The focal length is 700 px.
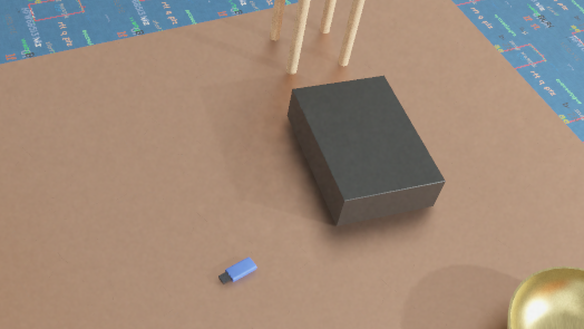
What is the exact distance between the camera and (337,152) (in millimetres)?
925

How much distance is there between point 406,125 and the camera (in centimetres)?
97.4

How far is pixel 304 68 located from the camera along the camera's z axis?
3.622 feet

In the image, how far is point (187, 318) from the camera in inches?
31.61

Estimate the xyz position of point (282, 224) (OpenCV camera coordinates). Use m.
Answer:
(-0.012, 0.078, 0.907)

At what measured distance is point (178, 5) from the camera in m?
2.565

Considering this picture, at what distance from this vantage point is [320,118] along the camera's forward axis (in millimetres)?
960

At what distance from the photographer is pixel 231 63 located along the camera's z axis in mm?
1089

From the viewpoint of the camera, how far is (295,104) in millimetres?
987

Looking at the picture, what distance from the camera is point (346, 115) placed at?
97.1 centimetres
